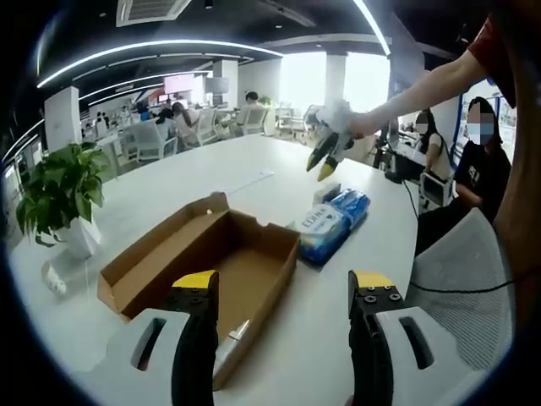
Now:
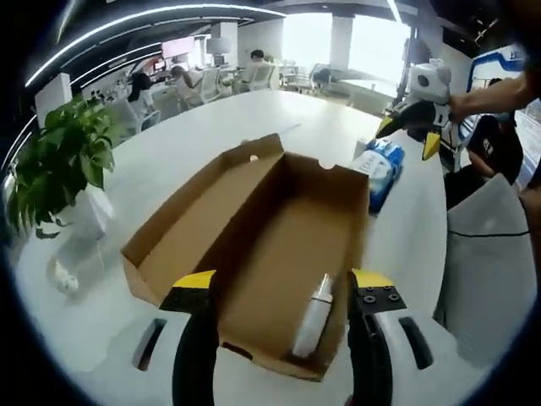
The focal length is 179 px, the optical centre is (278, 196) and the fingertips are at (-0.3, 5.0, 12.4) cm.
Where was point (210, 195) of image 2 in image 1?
[171, 240]
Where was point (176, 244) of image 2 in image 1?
[138, 274]
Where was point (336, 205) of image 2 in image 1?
[273, 258]
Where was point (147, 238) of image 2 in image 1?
[121, 266]
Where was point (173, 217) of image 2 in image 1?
[142, 254]
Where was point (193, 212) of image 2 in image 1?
[157, 251]
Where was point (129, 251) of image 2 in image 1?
[106, 273]
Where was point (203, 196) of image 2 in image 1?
[169, 239]
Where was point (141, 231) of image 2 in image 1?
[116, 260]
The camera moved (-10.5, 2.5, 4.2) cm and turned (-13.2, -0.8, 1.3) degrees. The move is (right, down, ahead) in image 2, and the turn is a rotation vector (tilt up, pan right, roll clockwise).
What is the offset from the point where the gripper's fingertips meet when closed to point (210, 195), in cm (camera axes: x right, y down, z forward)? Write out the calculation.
Match in image 1: (171, 240)
Lens distortion: too large to triangulate
Estimated depth ≈ 30.9 cm
Right of the camera ≈ -12.4 cm
Down from the camera ≈ 0.0 cm
Offset = (right, down, depth) − fingertips = (-12.4, 0.0, 30.9) − (-0.3, 5.0, 12.4) = (-12.1, -5.0, 18.5) cm
Between the fingers? no
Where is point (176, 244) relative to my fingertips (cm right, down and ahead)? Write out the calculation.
Match in image 1: (138, 274)
Lens distortion: too large to triangulate
Estimated depth ≈ 22.0 cm
Right of the camera ≈ -14.6 cm
Down from the camera ≈ 6.9 cm
Offset = (right, down, depth) − fingertips = (-14.6, 6.9, 22.0) − (-0.3, 5.0, 12.4) = (-14.3, 1.9, 9.6) cm
Between the fingers? no
